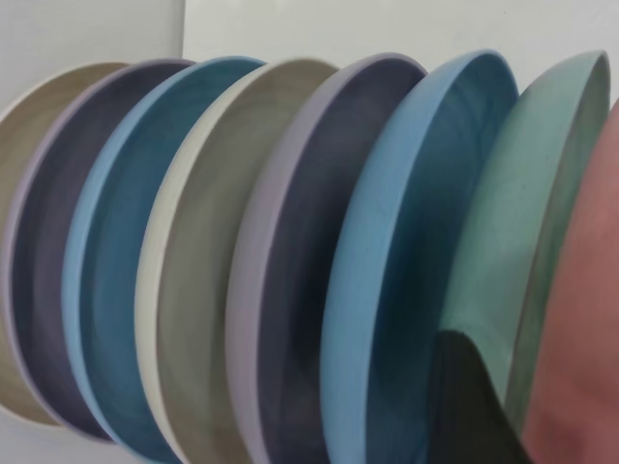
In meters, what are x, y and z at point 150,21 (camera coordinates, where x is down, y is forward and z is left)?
(-0.149, 0.408, 0.113)

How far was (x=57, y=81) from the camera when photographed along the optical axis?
0.269 meters

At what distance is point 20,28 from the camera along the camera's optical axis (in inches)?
13.14

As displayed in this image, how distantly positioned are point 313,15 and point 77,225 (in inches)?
9.52

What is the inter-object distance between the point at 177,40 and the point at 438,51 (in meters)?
0.189

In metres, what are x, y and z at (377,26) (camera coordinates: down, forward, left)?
(-0.133, 0.373, -0.038)

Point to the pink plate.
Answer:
(580, 367)

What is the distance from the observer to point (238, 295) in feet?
0.620

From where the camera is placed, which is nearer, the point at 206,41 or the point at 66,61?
the point at 66,61

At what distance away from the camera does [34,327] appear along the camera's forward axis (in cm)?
23.4

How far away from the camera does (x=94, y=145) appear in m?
0.249

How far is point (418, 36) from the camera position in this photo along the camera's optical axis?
1.190 feet

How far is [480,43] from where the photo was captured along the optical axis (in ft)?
1.142

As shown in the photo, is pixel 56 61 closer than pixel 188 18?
Yes

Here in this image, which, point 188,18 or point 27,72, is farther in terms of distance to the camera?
point 188,18

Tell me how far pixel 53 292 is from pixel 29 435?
6.89 inches

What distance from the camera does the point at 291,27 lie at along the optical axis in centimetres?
39.6

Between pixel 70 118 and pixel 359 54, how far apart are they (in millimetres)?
198
